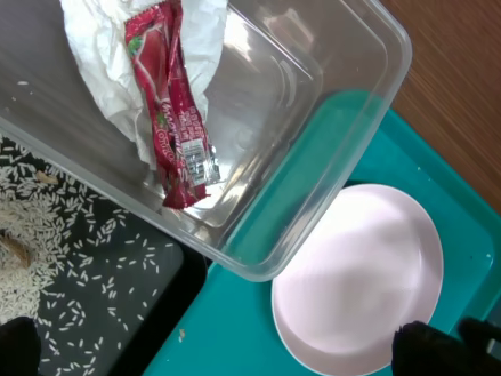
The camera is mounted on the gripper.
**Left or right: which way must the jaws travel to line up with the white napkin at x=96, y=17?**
left

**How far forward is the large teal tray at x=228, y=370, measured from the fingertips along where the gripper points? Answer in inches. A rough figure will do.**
7 inches

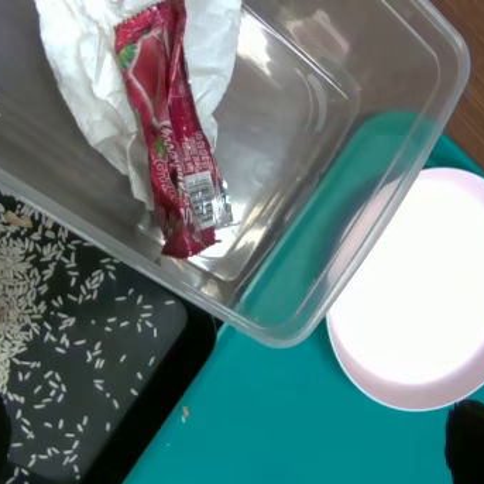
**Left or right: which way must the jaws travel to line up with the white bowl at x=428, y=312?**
right

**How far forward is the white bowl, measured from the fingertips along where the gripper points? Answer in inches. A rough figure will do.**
9 inches

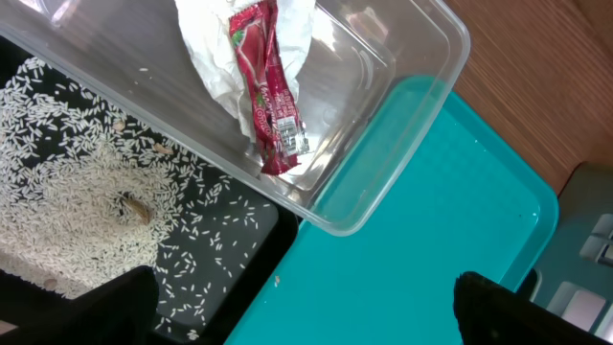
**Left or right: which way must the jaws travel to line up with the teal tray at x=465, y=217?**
right

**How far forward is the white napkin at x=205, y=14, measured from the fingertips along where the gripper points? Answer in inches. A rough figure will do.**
8 inches

